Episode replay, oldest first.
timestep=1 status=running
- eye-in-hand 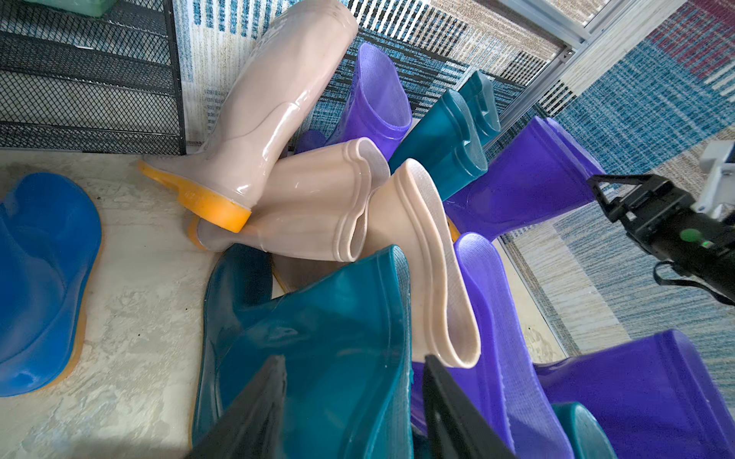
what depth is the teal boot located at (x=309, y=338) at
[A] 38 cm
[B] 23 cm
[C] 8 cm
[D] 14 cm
B
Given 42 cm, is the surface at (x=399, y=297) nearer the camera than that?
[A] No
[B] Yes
B
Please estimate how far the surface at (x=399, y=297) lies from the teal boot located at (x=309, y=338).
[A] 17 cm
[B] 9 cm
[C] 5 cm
B
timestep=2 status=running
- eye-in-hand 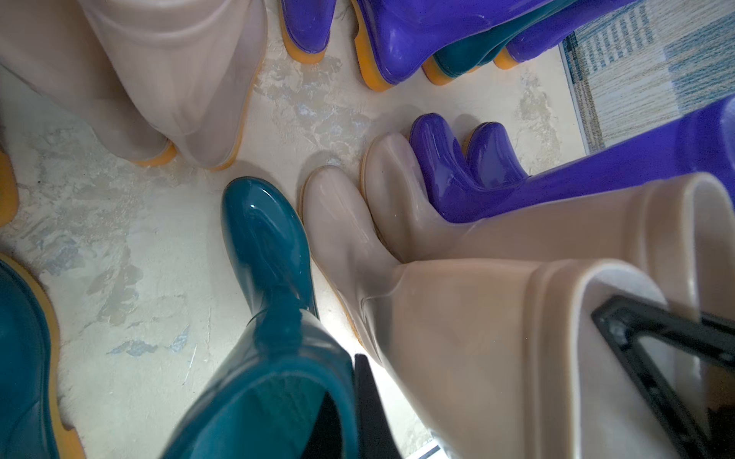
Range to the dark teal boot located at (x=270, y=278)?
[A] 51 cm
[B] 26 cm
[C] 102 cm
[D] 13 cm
B
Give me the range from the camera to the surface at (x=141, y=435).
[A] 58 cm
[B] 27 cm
B
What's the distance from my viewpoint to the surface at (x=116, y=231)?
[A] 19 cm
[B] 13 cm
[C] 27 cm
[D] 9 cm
C
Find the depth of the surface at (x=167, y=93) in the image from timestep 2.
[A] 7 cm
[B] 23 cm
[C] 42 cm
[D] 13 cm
D
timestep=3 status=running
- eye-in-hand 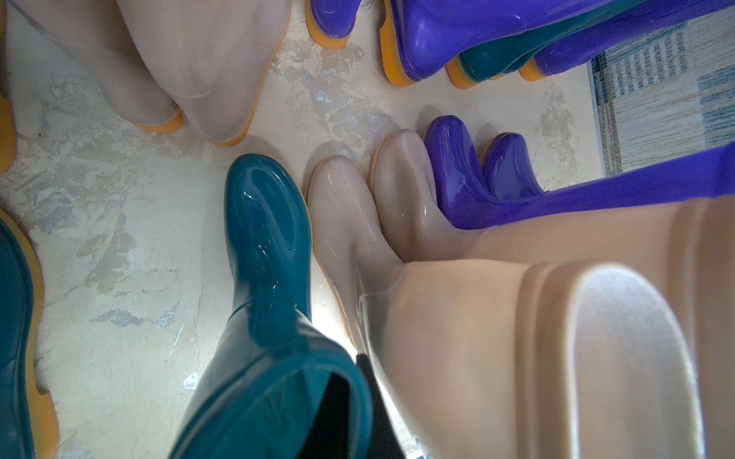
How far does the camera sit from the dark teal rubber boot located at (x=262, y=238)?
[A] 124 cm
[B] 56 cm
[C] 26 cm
C
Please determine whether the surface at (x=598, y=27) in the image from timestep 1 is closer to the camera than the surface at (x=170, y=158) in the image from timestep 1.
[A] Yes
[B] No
B
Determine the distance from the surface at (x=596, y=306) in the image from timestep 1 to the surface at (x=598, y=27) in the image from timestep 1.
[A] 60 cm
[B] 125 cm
A
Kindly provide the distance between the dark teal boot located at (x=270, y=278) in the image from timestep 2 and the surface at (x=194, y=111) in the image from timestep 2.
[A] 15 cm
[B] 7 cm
A
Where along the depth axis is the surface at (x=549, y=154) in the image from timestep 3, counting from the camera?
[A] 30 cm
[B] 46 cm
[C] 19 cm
B
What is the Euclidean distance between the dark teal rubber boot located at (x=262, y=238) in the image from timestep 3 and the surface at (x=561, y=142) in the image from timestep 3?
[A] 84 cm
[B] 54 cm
B
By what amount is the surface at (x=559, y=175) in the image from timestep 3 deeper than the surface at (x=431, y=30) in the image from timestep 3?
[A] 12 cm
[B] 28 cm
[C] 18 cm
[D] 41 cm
C
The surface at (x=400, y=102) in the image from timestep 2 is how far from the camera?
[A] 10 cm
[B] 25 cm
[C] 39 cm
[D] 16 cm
C
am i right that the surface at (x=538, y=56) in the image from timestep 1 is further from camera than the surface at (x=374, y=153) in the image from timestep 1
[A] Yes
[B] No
A
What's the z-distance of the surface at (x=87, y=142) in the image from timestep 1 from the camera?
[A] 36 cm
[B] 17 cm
A
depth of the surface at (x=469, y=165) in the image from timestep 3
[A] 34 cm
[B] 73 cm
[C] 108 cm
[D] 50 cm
A
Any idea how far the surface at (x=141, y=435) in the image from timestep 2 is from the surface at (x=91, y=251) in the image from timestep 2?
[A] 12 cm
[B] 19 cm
B
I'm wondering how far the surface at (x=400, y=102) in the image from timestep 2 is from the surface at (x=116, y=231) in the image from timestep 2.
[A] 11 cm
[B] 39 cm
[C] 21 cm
B
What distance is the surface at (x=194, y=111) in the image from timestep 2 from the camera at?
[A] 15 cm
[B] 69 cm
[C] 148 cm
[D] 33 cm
A
